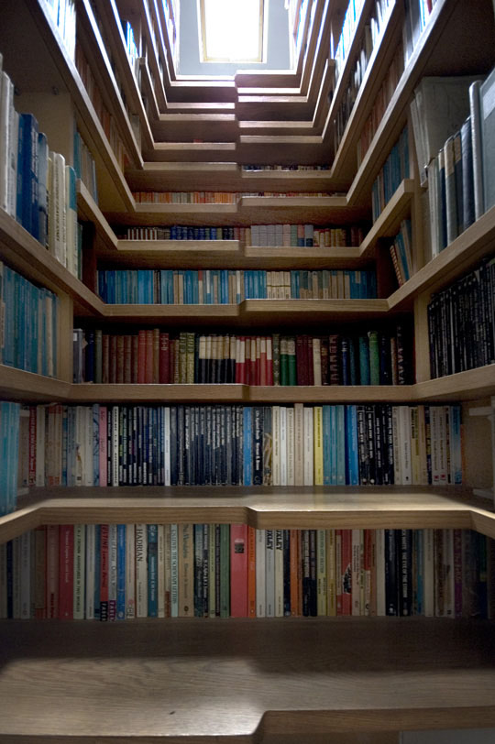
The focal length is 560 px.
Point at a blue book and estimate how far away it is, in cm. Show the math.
Pixel: (42, 188)
Edge pixels: (42, 132), (42, 245)
Apparent size = 245 - 132 = 113 px
True size ≈ 20.5 cm
Depth = focal length * true size / apparent size = 560 * 20.5 / 113 = 101.6 cm
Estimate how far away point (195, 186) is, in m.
1.57
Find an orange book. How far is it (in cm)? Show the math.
Pixel: (251, 572)
Edge pixels: (251, 527), (251, 617)
Apparent size = 617 - 527 = 90 px
True size ≈ 18.9 cm
Depth = focal length * true size / apparent size = 560 * 18.9 / 90 = 117.6 cm
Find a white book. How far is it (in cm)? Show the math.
Pixel: (57, 209)
Edge pixels: (56, 152), (62, 265)
Apparent size = sqrt((62 - 56)^2 + (265 - 152)^2) = 113 px
True size ≈ 21.7 cm
Depth = focal length * true size / apparent size = 560 * 21.7 / 113 = 107.5 cm
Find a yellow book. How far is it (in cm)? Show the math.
Pixel: (318, 444)
Edge pixels: (317, 406), (318, 485)
Apparent size = sqrt((318 - 317)^2 + (485 - 406)^2) = 79 px
True size ≈ 17.6 cm
Depth = focal length * true size / apparent size = 560 * 17.6 / 79 = 124.8 cm
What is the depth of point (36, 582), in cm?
115.2
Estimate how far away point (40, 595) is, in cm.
115.2
